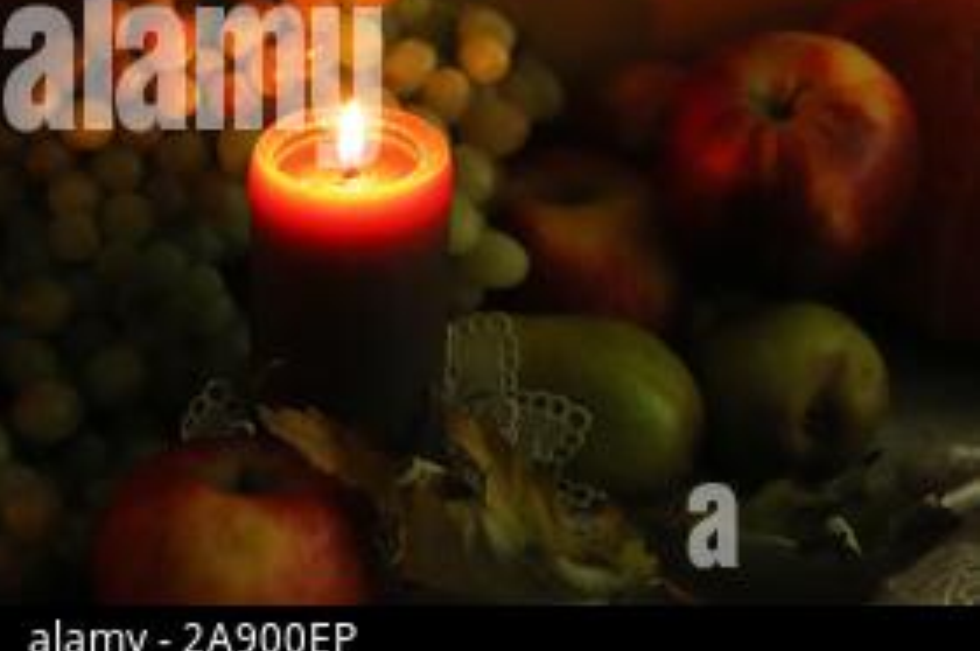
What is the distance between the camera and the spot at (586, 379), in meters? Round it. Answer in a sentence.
From the viewpoint of this photo, the spot at (586, 379) is 1.16 m away.
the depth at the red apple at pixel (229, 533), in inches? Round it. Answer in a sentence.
The red apple at pixel (229, 533) is at a depth of 41 in.
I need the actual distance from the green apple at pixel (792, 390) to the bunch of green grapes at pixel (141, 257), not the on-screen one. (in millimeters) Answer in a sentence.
Taking depth into account, the green apple at pixel (792, 390) and the bunch of green grapes at pixel (141, 257) are 210 mm apart.
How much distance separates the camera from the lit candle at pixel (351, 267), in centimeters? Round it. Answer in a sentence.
Relative to the camera, the lit candle at pixel (351, 267) sits at a depth of 110 cm.
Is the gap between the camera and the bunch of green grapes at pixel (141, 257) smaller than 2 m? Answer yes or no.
yes
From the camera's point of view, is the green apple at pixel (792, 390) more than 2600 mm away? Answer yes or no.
no
